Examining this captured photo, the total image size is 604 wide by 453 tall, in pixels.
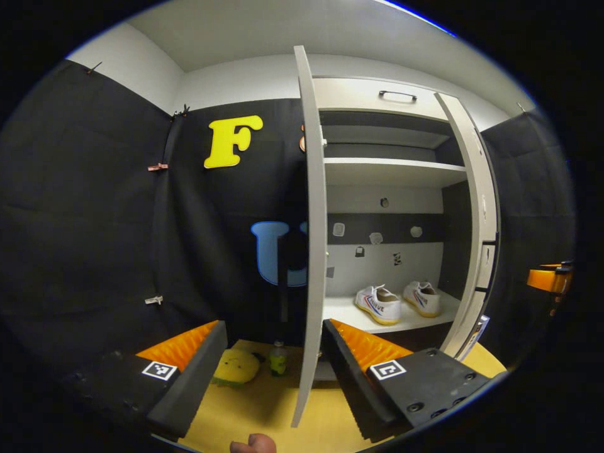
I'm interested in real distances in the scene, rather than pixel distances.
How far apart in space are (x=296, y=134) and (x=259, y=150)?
20.5cm

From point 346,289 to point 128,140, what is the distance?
1176 mm

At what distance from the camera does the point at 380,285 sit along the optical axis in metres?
0.681

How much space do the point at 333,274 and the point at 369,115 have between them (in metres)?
0.589

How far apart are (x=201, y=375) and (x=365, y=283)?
0.696 m

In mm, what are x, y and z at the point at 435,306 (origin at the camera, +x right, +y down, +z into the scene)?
(360, 230, 406)

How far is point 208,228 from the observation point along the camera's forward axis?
0.831 m

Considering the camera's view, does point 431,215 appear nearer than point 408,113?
No

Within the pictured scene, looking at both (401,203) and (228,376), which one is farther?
(401,203)

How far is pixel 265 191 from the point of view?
34.74 inches

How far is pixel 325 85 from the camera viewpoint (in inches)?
16.61

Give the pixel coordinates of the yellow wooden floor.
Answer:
[262,409]

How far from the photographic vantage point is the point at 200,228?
815 mm

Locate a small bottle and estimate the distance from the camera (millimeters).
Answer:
[278, 358], 547 millimeters

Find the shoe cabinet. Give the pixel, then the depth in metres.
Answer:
[375, 94], 0.407 metres

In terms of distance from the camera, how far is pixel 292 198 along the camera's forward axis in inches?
34.68

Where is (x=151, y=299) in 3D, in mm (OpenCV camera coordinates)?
(-658, 377, 654)

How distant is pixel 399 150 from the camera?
66.3 cm

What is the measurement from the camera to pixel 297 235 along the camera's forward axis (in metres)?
0.874
